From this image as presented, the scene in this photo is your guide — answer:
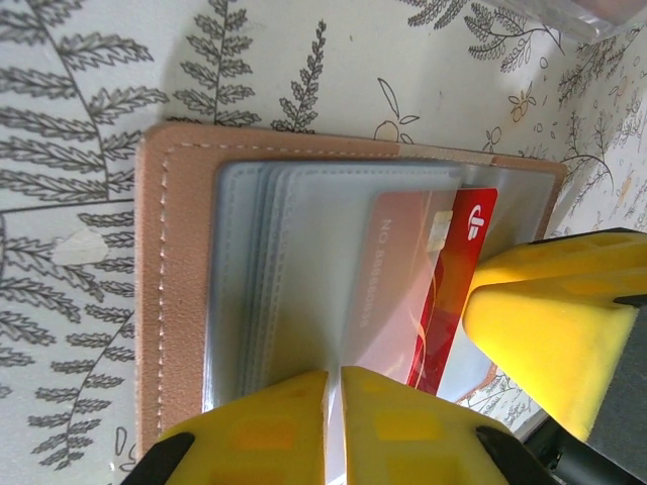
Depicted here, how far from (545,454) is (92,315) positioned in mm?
437

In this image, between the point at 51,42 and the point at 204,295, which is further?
the point at 204,295

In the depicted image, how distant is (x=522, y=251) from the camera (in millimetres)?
139

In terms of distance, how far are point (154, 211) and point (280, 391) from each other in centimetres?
4.2

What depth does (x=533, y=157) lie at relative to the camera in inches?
5.91

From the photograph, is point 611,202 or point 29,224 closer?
point 29,224

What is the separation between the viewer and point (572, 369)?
0.094m

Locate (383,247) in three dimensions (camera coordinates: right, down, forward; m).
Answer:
(0.013, 0.001, 0.089)

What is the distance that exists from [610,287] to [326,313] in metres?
0.073

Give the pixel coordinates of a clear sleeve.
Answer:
[304, 263]

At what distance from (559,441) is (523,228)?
1.096 ft

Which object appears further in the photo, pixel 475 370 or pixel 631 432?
pixel 475 370

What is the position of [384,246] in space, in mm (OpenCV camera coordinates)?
(13, 1, 89)

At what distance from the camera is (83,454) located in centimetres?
7.3

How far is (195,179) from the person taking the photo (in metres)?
0.063

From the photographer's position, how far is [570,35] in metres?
0.134

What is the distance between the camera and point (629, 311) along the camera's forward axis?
0.282ft

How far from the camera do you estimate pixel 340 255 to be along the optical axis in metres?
0.082
